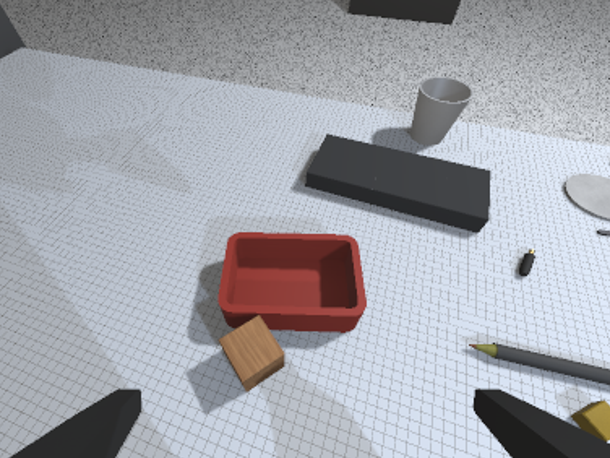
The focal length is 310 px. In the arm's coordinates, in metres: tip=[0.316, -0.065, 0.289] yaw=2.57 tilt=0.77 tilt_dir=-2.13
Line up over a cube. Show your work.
Cube: at (253, 353)
Going straight down, the gripper lands at: (290, 440)
Error right in the picture ≈ -0.031 m
Error up in the picture ≈ 0.063 m
Picture right, in the arm's axes = (cos(yaw), sin(yaw)) = (cos(2.57), sin(2.57)) = (-0.841, 0.541)
Picture up, in the arm's axes = (-sin(yaw), cos(yaw)) = (-0.541, -0.841)
Move = error right × picture right + error up × picture up = -0.031 × (-0.841, 0.541) + 0.063 × (-0.541, -0.841) = (-0.008, -0.070) m
Goal = tip + move = (0.316, -0.065) + (-0.008, -0.070) = (0.308, -0.135) m
Distance to move = √((-0.008)² + (-0.070)²) = 0.070 m
Lined up before moving (within 0.02 m)? 0.070 ≥ 0.02, so no
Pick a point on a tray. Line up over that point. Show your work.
Tray: at (292, 281)
Going straight down, the gripper lands at: (290, 440)
Error right in the picture ≈ 0.008 m
Error up in the picture ≈ 0.156 m
Picture right, in the arm's axes = (cos(yaw), sin(yaw)) = (cos(2.57), sin(2.57)) = (-0.841, 0.541)
Picture up, in the arm's axes = (-sin(yaw), cos(yaw)) = (-0.541, -0.841)
Move = error right × picture right + error up × picture up = 0.008 × (-0.841, 0.541) + 0.156 × (-0.541, -0.841) = (-0.091, -0.127) m
Goal = tip + move = (0.316, -0.065) + (-0.091, -0.127) = (0.225, -0.192) m
Distance to move = √((-0.091)² + (-0.127)²) = 0.156 m
Lined up before moving (within 0.02 m)? 0.156 ≥ 0.02, so no
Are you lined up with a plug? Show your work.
Plug: at (528, 263)
Going straight down, the gripper lands at: (290, 440)
Error right in the picture ≈ 0.277 m
Error up in the picture ≈ 0.171 m
Picture right, in the arm's axes = (cos(yaw), sin(yaw)) = (cos(2.57), sin(2.57)) = (-0.841, 0.541)
Picture up, in the arm's axes = (-sin(yaw), cos(yaw)) = (-0.541, -0.841)
Move = error right × picture right + error up × picture up = 0.277 × (-0.841, 0.541) + 0.171 × (-0.541, -0.841) = (-0.325, 0.006) m
Goal = tip + move = (0.316, -0.065) + (-0.325, 0.006) = (-0.009, -0.059) m
Distance to move = √((-0.325)² + 0.006²) = 0.325 m
Lined up (within 0.02 m)? 0.325 ≥ 0.02, so no
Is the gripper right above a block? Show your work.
Block: at (599, 419)
Going straight down, the gripper lands at: (290, 440)
Error right in the picture ≈ 0.259 m
Error up in the picture ≈ 0.013 m
Picture right, in the arm's axes = (cos(yaw), sin(yaw)) = (cos(2.57), sin(2.57)) = (-0.841, 0.541)
Picture up, in the arm's axes = (-sin(yaw), cos(yaw)) = (-0.541, -0.841)
Move = error right × picture right + error up × picture up = 0.259 × (-0.841, 0.541) + 0.013 × (-0.541, -0.841) = (-0.225, 0.129) m
Goal = tip + move = (0.316, -0.065) + (-0.225, 0.129) = (0.091, 0.064) m
Distance to move = √((-0.225)² + 0.129²) = 0.259 m
Lined up (within 0.02 m)? 0.259 ≥ 0.02, so no
